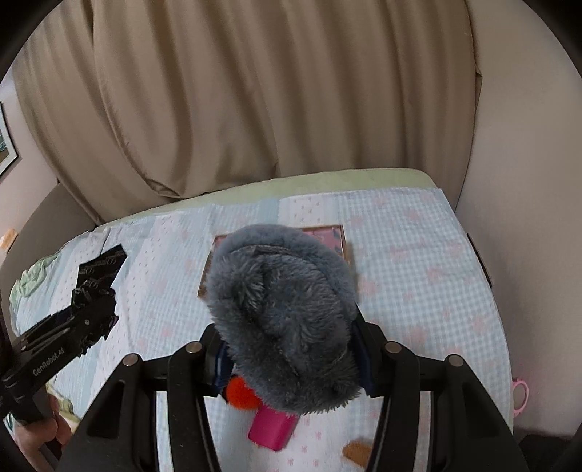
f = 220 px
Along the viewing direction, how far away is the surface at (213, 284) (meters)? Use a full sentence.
The surface at (213, 284) sits 0.084 meters from the camera.

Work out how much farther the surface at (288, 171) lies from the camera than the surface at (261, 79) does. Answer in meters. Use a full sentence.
The surface at (288, 171) is more remote from the camera than the surface at (261, 79) by 0.278 meters.

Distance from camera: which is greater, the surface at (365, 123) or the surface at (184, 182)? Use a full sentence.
Comparing how far the surface at (365, 123) and the surface at (184, 182) are from the camera, the farther is the surface at (184, 182).

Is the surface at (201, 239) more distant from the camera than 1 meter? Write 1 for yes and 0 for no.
0

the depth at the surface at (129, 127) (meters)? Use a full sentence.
The z-distance from the camera to the surface at (129, 127) is 0.598 meters.

